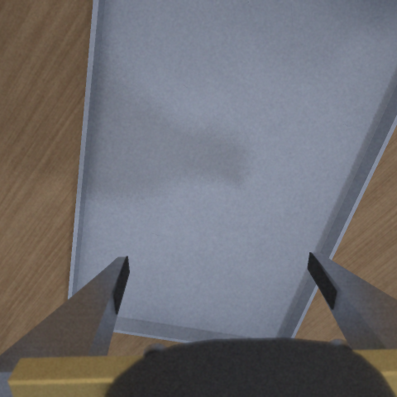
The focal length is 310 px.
Q: how far away is the spot at pixel (330, 325) from the camera in this shot
In cm, please. Number only.
A: 20.5
Q: Which is closer to the camera if you compare the spot at pixel (335, 219) and the spot at pixel (122, 116)?
A: spot at pixel (122, 116)
Q: I want to know how far the tray located at (235, 150) is from the camera. In cm, please. Number only.
A: 15.3
Q: Range to the spot at pixel (90, 210) in cm? Number only.
A: 16.4
Q: What's the range from the camera to the spot at pixel (332, 335) in cm? Number only.
A: 20.9
Q: From the camera, how far is the spot at pixel (211, 172) in cm? Number only.
A: 15.7
